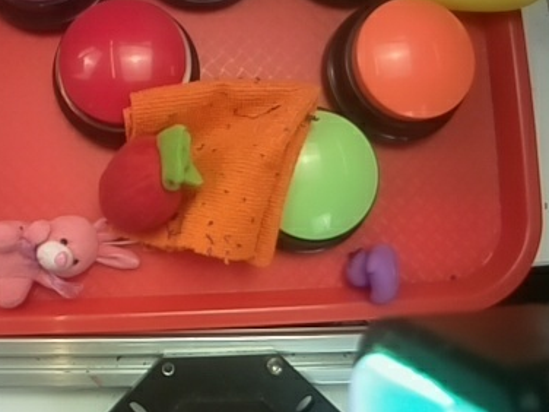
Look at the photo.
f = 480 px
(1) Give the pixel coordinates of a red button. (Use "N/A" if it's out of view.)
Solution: column 120, row 57
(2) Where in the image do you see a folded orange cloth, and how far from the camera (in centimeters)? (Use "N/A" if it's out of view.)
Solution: column 231, row 165, 23.6 centimeters
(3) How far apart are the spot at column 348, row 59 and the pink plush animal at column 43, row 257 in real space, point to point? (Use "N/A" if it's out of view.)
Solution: 19.8 centimeters
